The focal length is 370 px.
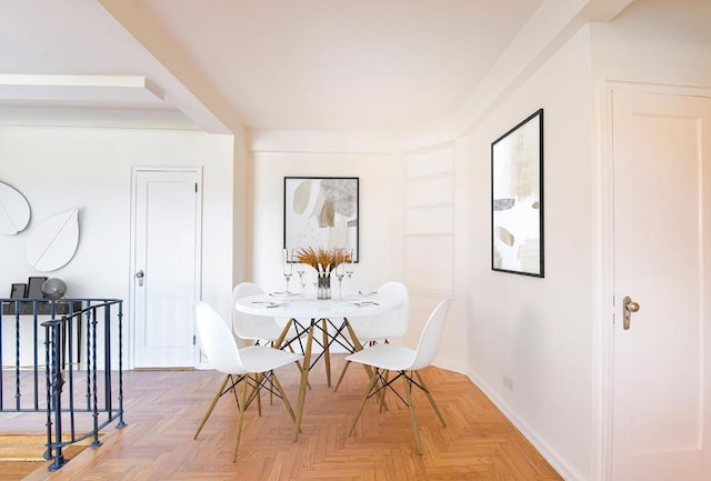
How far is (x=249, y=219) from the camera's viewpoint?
427 cm

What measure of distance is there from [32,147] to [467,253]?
14.6 feet

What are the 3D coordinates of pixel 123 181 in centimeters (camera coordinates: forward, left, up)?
(378, 237, 60)

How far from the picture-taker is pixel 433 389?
125 inches

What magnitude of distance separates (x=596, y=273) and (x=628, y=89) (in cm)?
93

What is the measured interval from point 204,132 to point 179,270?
145cm

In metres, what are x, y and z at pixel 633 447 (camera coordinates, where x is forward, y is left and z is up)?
(1.80, -1.35, -1.00)

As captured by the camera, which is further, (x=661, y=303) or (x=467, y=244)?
(x=467, y=244)

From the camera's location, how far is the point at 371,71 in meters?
2.78

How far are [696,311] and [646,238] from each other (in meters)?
0.47

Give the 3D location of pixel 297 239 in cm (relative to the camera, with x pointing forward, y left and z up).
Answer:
(423, 67, 1)

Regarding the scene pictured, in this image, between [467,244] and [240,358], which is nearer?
[240,358]

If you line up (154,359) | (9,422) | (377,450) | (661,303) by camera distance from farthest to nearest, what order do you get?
(154,359) → (9,422) → (377,450) → (661,303)

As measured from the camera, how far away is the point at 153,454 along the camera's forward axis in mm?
2199

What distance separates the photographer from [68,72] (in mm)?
2734

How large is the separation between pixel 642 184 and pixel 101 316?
4577mm

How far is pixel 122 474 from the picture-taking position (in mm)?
2016

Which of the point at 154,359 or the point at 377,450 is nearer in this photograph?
the point at 377,450

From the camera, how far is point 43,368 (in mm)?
3660

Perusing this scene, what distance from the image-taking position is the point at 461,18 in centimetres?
213

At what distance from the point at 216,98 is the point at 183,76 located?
23.5 inches

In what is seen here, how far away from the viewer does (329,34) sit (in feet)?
7.55

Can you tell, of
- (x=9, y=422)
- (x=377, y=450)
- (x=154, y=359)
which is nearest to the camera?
(x=377, y=450)
